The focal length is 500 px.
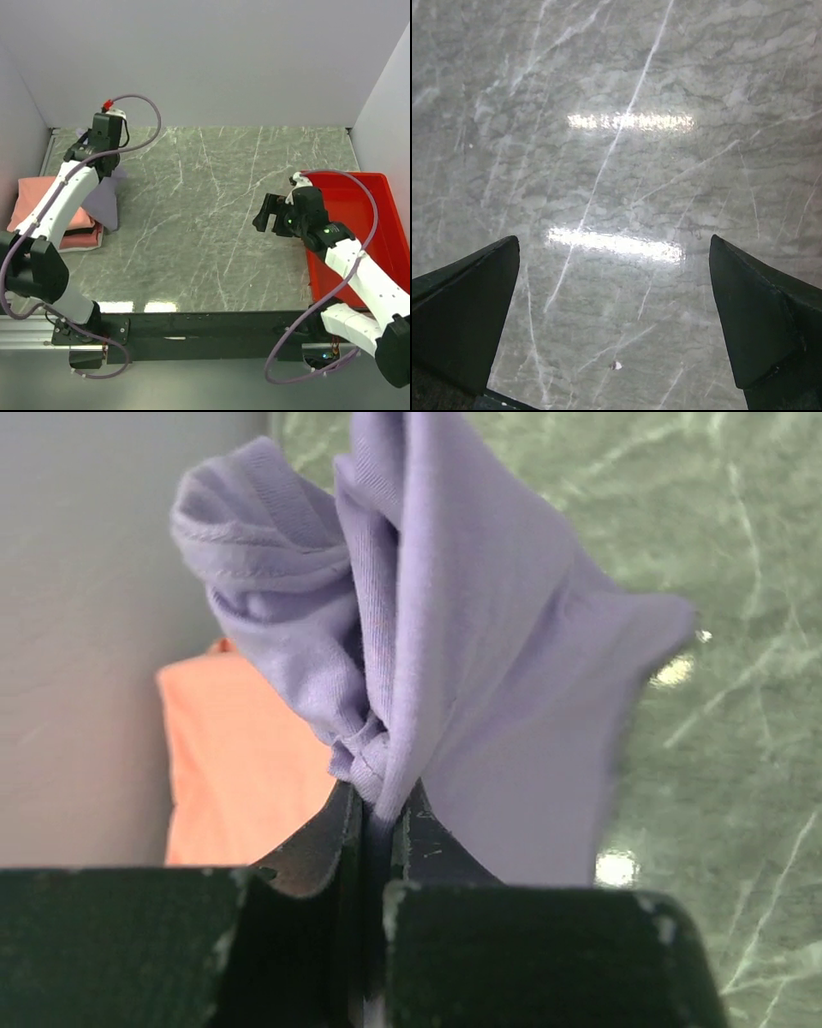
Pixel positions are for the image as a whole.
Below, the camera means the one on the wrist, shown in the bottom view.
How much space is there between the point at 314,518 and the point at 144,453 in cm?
33.0

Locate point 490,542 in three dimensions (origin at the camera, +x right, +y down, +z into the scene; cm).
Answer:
(2.3, -5.2, 14.4)

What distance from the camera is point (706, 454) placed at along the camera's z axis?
10.94 inches

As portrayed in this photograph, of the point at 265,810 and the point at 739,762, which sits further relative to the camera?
the point at 265,810

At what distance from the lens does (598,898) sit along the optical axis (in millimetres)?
32

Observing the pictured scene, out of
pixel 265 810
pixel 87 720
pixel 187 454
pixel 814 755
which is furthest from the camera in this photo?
pixel 187 454

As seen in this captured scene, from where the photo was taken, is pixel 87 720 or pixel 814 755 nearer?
pixel 814 755

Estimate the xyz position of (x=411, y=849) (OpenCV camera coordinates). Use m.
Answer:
(0.000, 0.022, 0.088)

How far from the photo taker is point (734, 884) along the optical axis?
0.281 metres

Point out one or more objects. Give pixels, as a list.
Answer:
- purple shirt (488,708)

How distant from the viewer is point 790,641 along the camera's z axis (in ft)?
0.863

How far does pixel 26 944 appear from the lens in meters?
0.031

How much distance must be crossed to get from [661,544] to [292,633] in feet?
0.831

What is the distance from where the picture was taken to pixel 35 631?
321 millimetres

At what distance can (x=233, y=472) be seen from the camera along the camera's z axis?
0.125 meters

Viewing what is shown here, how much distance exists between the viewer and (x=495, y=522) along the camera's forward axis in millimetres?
145

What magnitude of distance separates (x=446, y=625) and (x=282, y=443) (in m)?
0.383

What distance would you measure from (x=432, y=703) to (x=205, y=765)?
28.7cm
